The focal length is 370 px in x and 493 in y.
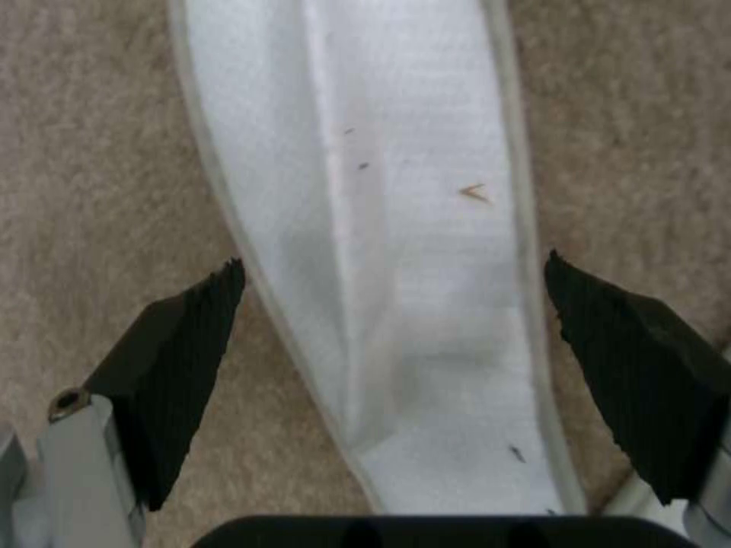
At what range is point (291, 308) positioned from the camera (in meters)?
0.152

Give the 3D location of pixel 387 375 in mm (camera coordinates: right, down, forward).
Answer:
(8, 30, 149)

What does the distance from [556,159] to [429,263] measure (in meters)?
0.051

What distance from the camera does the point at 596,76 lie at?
0.394 feet

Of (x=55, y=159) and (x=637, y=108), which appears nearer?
(x=637, y=108)

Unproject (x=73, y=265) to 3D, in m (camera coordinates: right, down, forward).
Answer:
(-0.146, -0.004, 0.184)

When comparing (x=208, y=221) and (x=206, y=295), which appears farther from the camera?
(x=208, y=221)

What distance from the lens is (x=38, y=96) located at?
0.163 m

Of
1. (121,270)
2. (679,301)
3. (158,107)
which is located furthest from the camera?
(121,270)

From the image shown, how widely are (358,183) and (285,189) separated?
2.8 centimetres

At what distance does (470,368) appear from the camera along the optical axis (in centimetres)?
14.3

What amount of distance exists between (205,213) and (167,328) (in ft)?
0.283

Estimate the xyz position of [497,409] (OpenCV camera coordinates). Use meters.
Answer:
(0.051, 0.039, 0.145)

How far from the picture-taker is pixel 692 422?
0.240 feet

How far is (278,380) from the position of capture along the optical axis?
0.584ft

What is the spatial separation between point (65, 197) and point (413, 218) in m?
0.165

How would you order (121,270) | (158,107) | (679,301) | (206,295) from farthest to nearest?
(121,270) > (158,107) > (679,301) > (206,295)

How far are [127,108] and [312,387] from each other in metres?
0.121

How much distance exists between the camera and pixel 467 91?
116mm

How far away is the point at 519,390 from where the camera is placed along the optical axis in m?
0.143

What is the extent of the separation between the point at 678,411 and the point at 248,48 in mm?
137

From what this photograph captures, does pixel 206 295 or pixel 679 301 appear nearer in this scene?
pixel 206 295

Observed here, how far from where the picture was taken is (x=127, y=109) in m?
0.156
